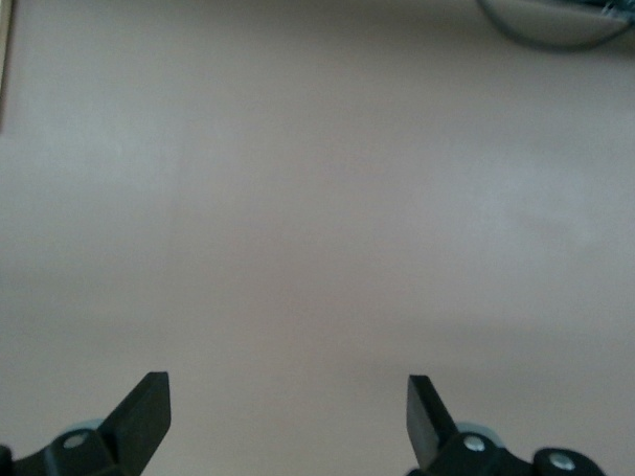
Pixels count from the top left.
Query: How far does the spot at x=449, y=302 lie from the point of view of this shot?
Result: 56.0 centimetres
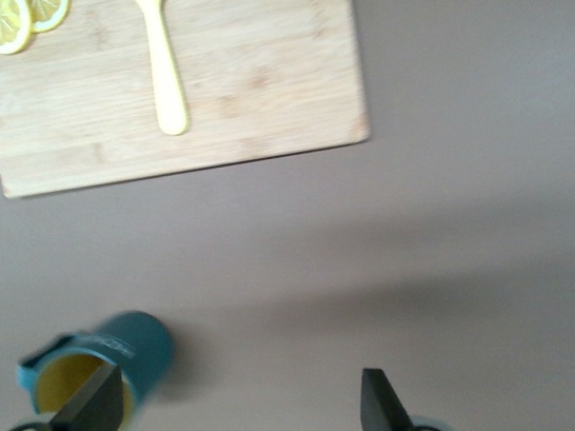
Query: How far does the spot at x=245, y=333 lie from the point of view of this shot?
Result: 38.3 centimetres
